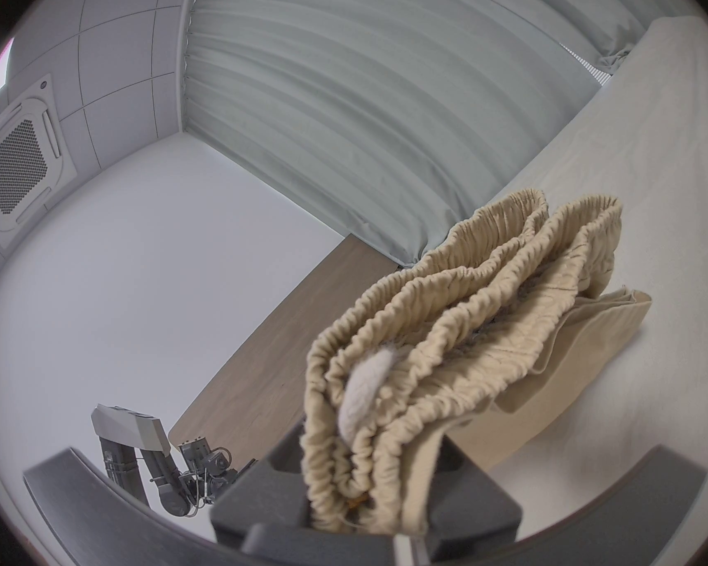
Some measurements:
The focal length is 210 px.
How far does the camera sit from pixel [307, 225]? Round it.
5 ft.

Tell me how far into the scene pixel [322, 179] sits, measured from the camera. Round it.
4 ft.

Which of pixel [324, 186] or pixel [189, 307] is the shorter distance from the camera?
Pixel [189, 307].

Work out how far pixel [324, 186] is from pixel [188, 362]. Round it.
4 ft.

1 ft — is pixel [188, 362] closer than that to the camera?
No.

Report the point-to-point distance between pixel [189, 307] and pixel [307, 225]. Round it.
3 ft.

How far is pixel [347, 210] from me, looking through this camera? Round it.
4 ft.

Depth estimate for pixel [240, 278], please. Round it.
3 ft.

